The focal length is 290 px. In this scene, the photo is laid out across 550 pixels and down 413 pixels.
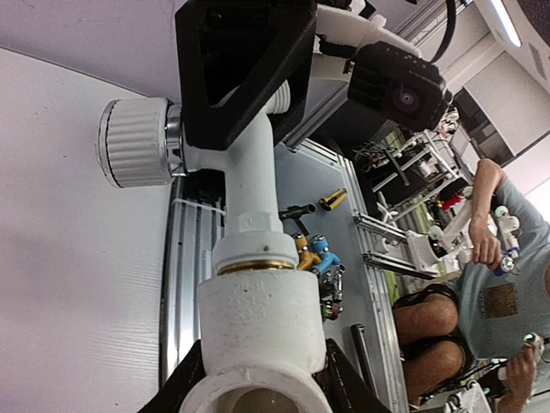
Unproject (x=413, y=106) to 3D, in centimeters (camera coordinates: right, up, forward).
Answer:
(7.7, 5.0, 13.6)

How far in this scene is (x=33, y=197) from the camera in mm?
356

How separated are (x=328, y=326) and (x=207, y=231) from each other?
0.31m

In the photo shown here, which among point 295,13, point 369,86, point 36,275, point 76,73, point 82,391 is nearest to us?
point 295,13

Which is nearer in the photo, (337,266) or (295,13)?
(295,13)

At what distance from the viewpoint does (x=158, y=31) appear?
504 millimetres

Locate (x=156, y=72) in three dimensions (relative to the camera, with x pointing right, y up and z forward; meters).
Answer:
(-0.247, 0.286, 0.579)

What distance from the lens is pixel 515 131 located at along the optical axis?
139.09 inches

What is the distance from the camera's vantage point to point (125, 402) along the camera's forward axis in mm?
295

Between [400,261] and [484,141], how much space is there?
4.81 metres

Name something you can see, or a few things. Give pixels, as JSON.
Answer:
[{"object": "brass ring", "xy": [255, 268]}]

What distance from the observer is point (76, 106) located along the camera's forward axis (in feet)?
1.59

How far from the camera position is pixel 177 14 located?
0.11m

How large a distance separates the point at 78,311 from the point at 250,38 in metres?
0.40

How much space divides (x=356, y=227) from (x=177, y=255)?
518 millimetres

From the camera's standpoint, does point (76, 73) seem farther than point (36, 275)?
Yes

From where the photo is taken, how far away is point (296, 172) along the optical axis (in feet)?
2.49

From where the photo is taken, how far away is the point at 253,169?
0.10 metres
